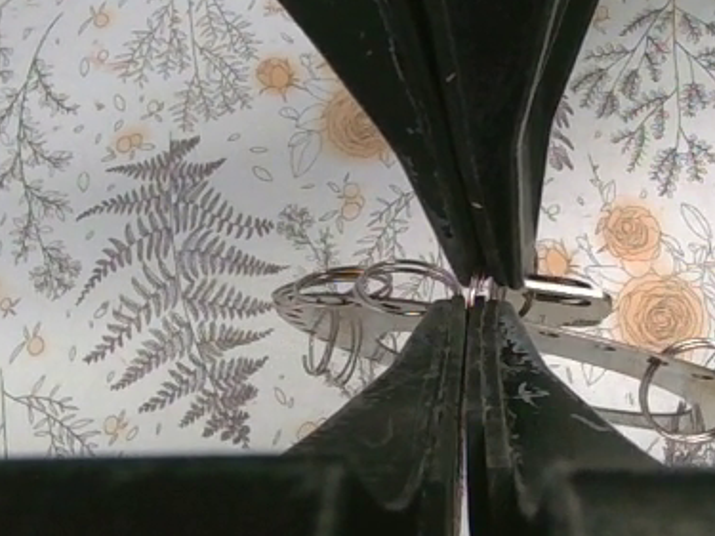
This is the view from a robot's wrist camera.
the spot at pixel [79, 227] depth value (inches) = 16.9
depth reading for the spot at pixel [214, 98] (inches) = 17.1
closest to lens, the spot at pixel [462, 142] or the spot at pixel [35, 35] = spot at pixel [462, 142]
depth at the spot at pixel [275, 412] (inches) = 15.0
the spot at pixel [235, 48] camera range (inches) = 17.3
